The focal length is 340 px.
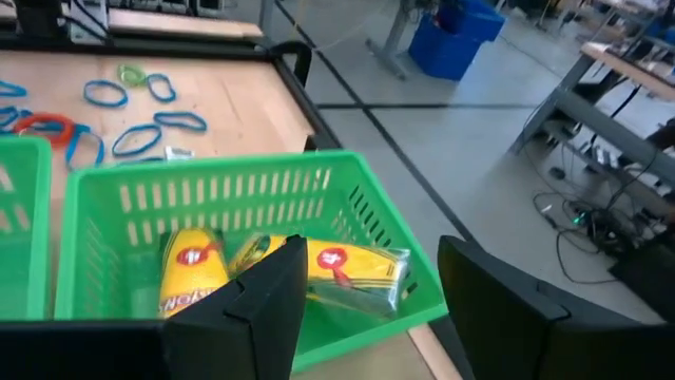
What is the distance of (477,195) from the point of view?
211.1 cm

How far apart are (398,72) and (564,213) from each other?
5.687ft

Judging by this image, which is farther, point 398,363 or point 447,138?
point 447,138

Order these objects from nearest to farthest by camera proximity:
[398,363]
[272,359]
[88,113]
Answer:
[272,359]
[398,363]
[88,113]

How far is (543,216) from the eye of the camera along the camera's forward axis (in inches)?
84.34

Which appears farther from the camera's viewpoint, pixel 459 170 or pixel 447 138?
pixel 447 138

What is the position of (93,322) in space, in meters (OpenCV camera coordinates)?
(-0.026, 0.014, 0.035)

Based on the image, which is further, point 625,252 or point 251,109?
point 625,252

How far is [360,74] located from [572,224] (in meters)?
1.909

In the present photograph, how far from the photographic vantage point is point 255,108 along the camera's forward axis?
0.579 m

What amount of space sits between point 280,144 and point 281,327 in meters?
0.472

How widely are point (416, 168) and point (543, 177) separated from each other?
43.39 inches

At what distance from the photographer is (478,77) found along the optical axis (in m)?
3.545

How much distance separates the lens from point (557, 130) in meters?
2.631

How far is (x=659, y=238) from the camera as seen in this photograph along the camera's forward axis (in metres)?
1.828

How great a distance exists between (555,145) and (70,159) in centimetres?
341.0

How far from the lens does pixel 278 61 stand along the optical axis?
68.6cm

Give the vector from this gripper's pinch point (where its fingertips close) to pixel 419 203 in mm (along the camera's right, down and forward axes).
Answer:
(439, 46, 1796)

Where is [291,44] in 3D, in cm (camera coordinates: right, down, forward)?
(-9.8, -30.2, 69.7)

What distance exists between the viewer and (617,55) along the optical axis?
6.780 ft

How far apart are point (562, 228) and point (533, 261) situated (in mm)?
481

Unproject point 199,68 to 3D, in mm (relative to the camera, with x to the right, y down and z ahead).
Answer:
(-253, -225, 615)

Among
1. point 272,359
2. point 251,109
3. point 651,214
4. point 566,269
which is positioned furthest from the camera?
point 651,214

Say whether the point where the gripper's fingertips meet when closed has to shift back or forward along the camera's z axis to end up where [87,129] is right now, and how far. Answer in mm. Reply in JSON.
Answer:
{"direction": "forward", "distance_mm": 323}

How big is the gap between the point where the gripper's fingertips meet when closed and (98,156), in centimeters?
43.3

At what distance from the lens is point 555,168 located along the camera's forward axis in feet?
8.721

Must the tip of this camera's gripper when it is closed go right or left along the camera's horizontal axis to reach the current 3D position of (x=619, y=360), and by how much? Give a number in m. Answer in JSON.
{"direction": "right", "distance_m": 0.027}
